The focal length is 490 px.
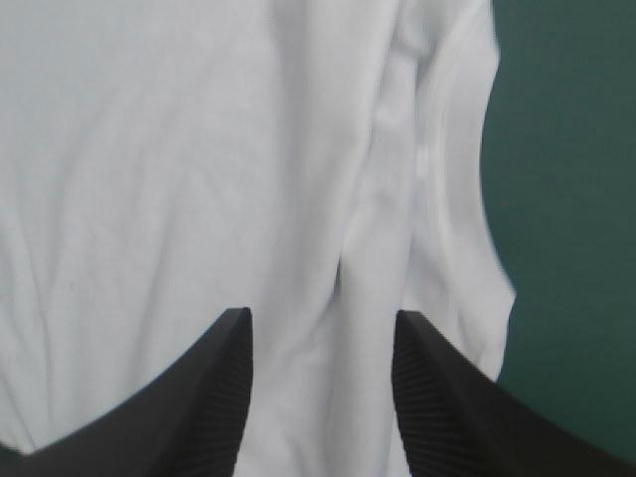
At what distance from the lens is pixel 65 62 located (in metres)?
0.278

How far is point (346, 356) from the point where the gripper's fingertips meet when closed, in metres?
0.140

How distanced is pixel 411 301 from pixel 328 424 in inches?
3.16

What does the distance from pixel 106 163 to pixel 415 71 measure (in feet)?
0.573

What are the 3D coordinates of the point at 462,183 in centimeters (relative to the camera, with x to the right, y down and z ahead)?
(7.0, -1.5, 23.6)

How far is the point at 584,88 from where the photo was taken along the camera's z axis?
0.725ft

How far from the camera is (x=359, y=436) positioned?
0.844ft

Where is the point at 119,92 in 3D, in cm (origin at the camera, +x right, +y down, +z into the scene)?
(-10.9, -6.8, 27.2)

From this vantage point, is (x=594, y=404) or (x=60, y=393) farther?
(x=60, y=393)

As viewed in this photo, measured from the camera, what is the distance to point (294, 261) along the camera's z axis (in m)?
0.257

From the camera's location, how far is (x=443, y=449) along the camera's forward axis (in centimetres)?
8.0

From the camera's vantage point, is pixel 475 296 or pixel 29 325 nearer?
pixel 475 296

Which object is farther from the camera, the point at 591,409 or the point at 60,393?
the point at 60,393

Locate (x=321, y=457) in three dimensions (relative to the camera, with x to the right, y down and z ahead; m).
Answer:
(0.002, 0.129, 0.263)

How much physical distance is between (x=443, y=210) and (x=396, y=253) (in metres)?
0.032

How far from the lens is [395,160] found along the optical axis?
0.242 meters

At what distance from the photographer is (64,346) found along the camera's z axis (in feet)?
0.961

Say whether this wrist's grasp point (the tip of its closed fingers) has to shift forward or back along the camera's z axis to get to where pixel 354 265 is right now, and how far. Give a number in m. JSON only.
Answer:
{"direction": "forward", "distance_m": 0.128}

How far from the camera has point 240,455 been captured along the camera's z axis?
0.899ft

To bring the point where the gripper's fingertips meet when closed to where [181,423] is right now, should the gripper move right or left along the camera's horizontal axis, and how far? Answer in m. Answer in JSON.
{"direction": "left", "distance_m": 0.021}

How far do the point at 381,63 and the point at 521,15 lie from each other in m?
0.065

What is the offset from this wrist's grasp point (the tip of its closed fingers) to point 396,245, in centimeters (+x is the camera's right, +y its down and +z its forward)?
(3.8, -1.7, 12.3)

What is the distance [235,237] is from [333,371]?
0.288ft

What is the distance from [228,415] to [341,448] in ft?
0.610

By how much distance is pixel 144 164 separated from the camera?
272 mm
